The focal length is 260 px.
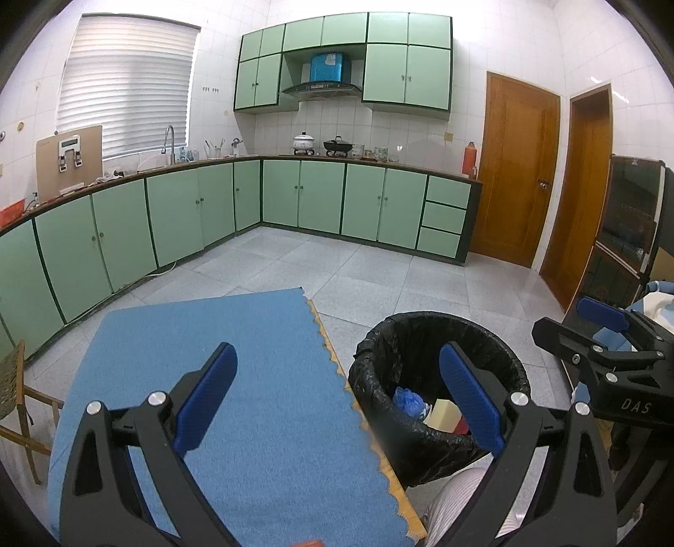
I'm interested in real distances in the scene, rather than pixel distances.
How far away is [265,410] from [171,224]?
6.006ft

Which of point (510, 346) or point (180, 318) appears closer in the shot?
point (180, 318)

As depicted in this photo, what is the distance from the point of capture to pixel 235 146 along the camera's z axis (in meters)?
2.597

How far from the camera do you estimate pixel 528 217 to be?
2.203 metres

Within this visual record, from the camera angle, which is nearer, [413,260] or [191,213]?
[191,213]

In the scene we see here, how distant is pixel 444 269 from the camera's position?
2086mm

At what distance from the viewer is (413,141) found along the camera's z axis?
2.346 m

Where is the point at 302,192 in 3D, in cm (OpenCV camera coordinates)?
(-37.2, -82.0, 245.3)

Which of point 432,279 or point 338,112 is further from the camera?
point 338,112

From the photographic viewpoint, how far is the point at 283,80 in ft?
7.039

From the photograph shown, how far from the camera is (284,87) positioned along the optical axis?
221.4 cm

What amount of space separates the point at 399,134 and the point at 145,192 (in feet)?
7.841

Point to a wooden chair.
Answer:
(17, 391)

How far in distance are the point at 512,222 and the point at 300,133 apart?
259.8 centimetres

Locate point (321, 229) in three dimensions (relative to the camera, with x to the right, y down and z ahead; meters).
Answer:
(-0.186, -0.457, 2.552)

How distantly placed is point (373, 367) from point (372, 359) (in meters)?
0.016

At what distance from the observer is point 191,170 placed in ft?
5.422

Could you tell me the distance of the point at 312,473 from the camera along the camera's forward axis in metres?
0.255
